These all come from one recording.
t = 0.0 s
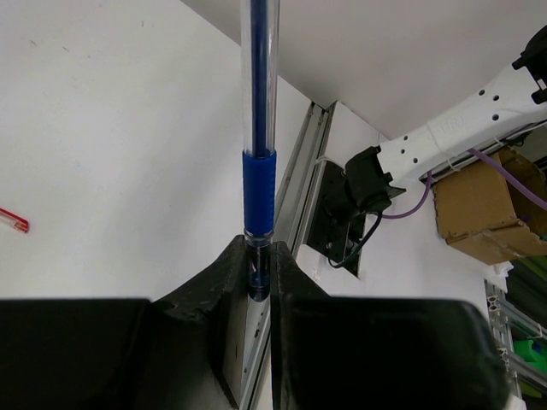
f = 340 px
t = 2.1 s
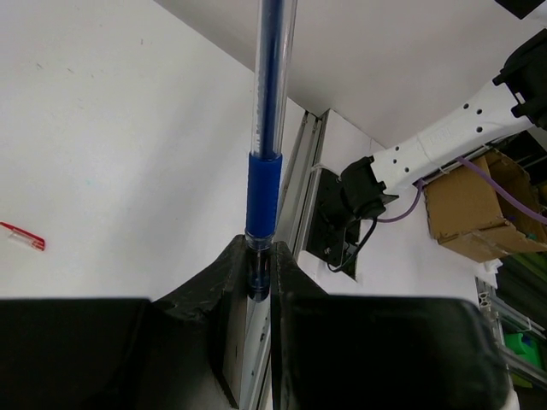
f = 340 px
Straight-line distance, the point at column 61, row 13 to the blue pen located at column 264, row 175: 0.594 m.
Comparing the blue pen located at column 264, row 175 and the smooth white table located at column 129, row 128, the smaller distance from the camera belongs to the blue pen.
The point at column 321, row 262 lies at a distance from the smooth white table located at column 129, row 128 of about 0.370 m.
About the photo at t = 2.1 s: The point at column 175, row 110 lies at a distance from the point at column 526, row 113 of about 0.482 m.
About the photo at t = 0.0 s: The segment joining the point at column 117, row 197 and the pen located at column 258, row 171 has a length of 0.358 m.
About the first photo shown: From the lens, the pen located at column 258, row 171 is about 0.111 m away.
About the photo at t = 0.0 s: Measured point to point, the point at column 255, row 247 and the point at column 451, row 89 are 0.712 m apart.
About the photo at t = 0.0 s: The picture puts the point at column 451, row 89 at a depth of 0.678 m.
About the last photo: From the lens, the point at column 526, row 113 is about 0.365 m away.
